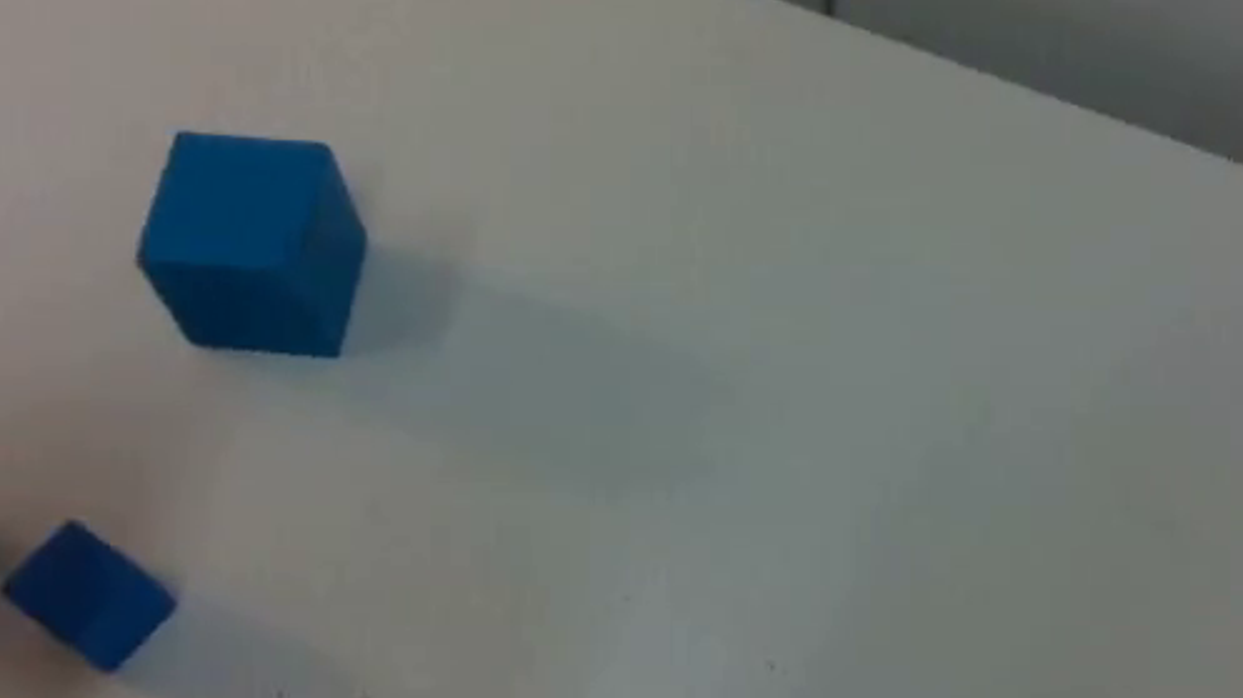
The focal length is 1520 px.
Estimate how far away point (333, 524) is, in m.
0.48
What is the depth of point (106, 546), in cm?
44.6
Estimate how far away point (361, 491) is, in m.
0.49
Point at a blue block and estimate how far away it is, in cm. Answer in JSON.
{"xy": [253, 243], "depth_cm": 46.6}
